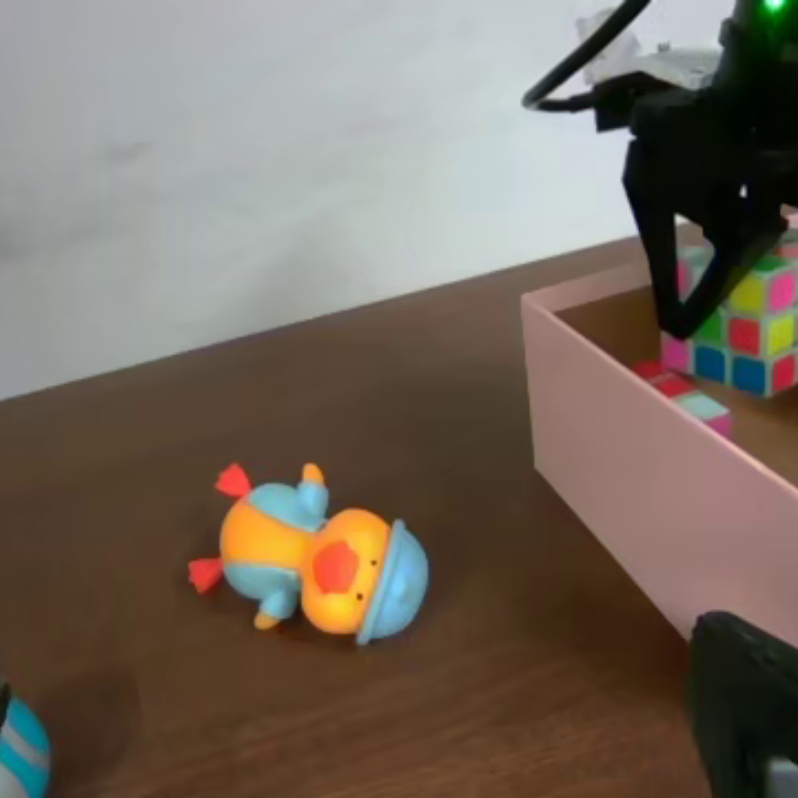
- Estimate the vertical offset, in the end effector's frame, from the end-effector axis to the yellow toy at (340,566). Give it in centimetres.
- down: 11.6 cm
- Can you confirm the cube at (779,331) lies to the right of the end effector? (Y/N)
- Y
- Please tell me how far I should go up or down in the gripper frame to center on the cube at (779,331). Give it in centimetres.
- down: 3.2 cm
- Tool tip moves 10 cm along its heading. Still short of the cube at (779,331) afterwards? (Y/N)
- Y
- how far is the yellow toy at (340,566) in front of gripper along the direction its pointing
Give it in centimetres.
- 16.1 cm
